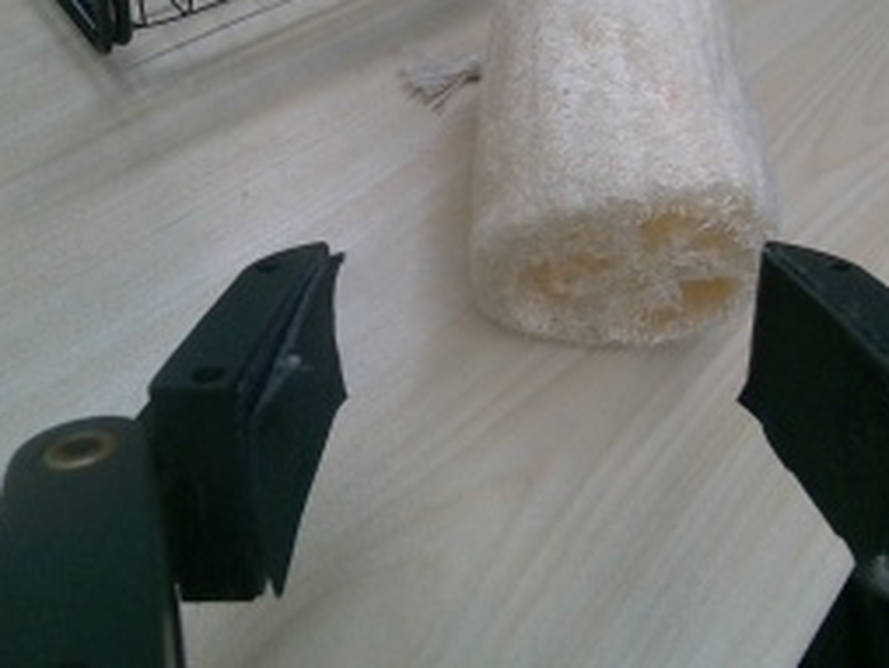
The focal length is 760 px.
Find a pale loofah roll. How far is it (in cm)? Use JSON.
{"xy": [624, 222], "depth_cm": 14.0}
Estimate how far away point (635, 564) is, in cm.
16.7
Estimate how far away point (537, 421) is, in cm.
17.6
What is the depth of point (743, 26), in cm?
26.8
